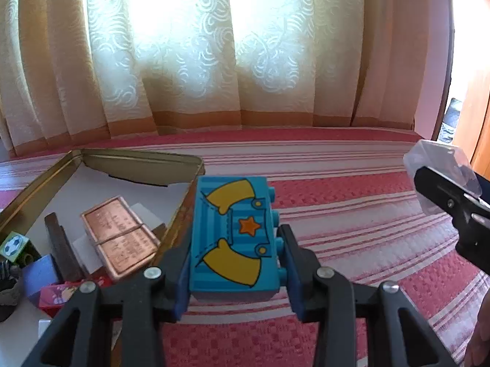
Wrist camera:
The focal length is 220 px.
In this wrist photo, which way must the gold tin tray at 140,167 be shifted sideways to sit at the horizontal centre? right
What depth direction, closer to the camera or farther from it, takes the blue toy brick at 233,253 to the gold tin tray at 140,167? farther
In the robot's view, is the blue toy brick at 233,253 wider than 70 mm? nope
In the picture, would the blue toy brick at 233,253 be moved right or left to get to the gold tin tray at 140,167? left
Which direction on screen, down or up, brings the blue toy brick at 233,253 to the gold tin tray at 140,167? up
